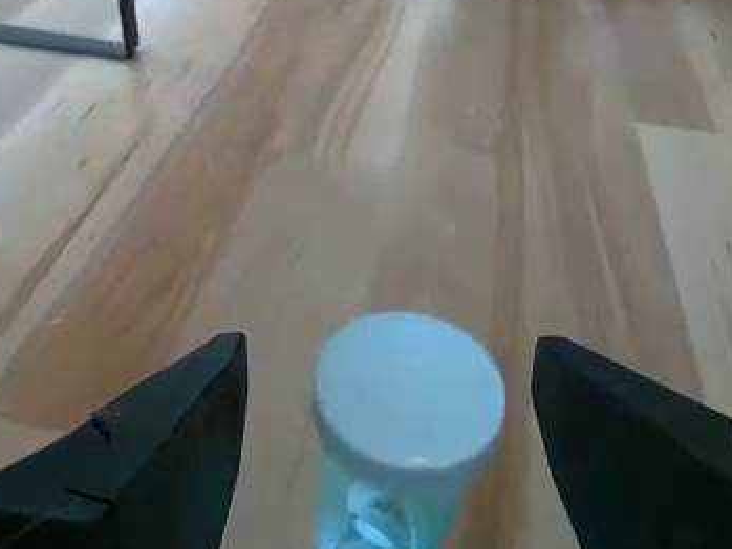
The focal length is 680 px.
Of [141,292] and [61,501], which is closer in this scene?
[61,501]

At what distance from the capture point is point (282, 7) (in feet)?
1.045

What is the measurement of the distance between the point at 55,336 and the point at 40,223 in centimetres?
4.7

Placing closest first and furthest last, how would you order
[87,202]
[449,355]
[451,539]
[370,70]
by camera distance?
[449,355]
[451,539]
[87,202]
[370,70]

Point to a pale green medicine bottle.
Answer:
(405,455)

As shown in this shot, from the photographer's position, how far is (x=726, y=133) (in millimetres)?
265

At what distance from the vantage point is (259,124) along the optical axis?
0.806ft

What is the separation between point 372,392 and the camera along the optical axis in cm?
9.3

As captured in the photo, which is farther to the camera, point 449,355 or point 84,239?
point 84,239

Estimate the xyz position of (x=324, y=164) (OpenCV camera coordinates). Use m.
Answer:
(-0.015, -0.038, 0.232)

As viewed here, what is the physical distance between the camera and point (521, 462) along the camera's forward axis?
0.157 metres

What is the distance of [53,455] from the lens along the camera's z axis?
0.214 feet

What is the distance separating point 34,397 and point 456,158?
0.504ft

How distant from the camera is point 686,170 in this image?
24.4cm

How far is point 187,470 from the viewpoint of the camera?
7.4 centimetres

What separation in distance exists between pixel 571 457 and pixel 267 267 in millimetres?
118

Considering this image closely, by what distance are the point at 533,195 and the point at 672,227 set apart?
0.147 feet

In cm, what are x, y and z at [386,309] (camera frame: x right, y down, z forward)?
(0.6, 0.9, 18.7)
